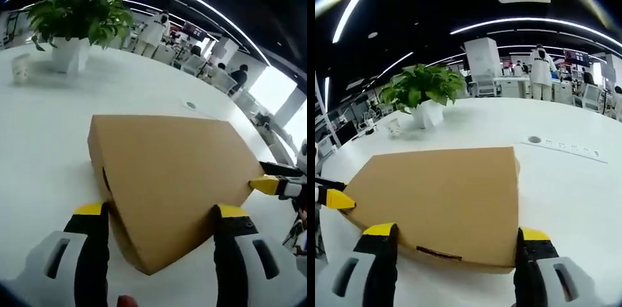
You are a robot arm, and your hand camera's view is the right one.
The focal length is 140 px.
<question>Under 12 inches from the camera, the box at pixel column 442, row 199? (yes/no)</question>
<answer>Yes</answer>
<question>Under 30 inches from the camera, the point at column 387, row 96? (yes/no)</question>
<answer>Yes</answer>
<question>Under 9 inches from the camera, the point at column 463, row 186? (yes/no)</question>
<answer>Yes</answer>
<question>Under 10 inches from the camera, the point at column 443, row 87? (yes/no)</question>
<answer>No</answer>
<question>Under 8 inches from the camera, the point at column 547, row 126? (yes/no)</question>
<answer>No</answer>
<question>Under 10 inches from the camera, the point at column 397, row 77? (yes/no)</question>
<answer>No</answer>
